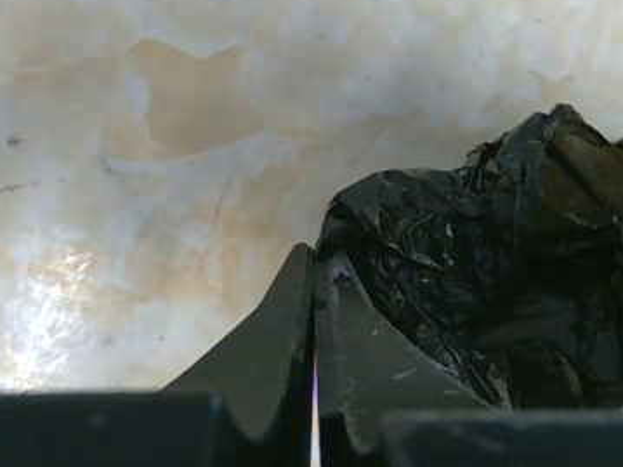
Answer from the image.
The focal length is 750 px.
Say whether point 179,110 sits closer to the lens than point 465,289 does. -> no
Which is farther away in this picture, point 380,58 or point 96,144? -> Point 380,58 sits farther back.
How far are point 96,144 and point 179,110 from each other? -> Around 23 mm.
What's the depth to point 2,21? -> 156 mm or so.
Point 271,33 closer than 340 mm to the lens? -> yes
